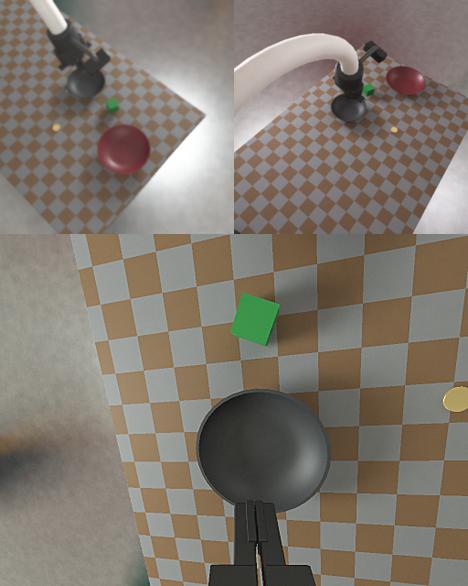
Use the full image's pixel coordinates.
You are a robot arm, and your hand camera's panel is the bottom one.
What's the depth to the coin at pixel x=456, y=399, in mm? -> 176mm or so.
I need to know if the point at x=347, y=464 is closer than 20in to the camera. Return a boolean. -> True
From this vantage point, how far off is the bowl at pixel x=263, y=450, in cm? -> 21.7cm.
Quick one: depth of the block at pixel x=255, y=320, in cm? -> I'd say 16.5cm.
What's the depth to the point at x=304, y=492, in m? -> Estimated at 0.198m.
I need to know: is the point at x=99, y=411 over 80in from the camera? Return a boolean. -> False
